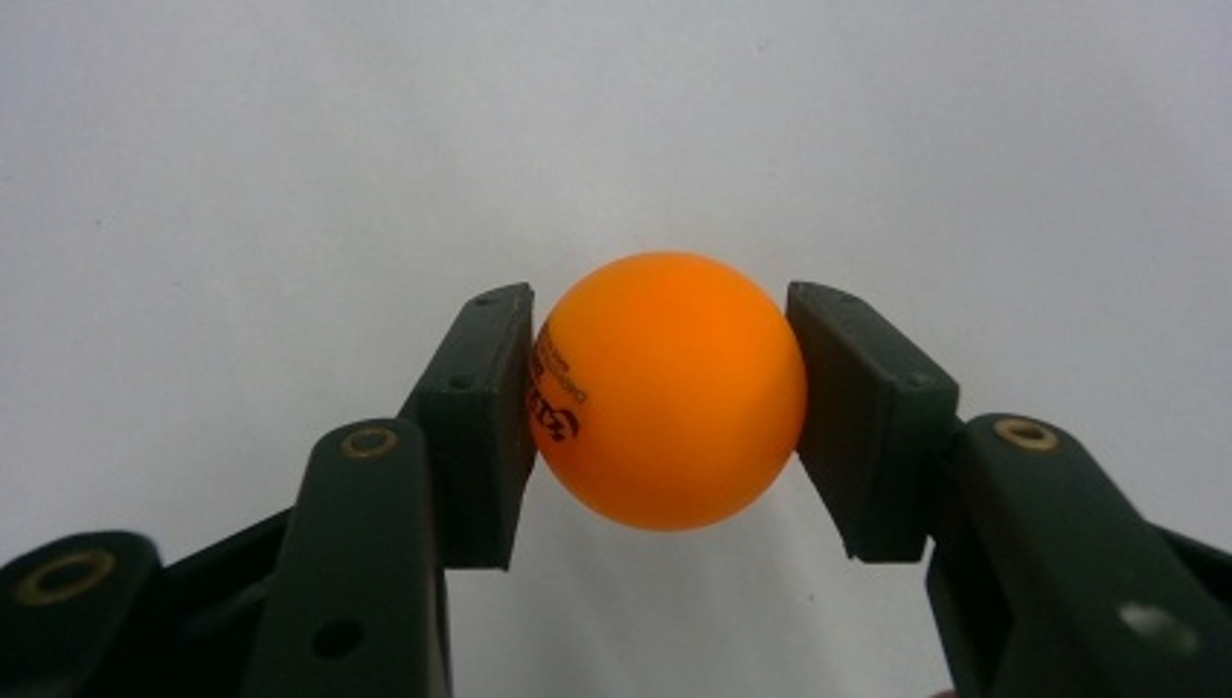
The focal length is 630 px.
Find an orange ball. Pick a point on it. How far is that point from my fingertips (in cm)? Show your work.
Where the fingertips would meet: pixel (664, 385), depth ~ 11.2 cm
Orange ball: pixel (669, 388), depth ~ 8.6 cm
Forward = object depth - fingertip depth = 8.6 - 11.2 = -2.6 cm
Right of the fingertips ~ -0.1 cm
Down from the fingertips ~ -0.1 cm
Total distance = sqrt(forward**2 + right**2 + down**2) = sqrt((-2.6)**2 + (-0.1)**2 + (-0.1)**2) = 2.6 cm
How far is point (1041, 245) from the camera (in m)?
0.155
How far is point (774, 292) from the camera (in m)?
0.157
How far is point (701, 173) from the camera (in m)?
0.161
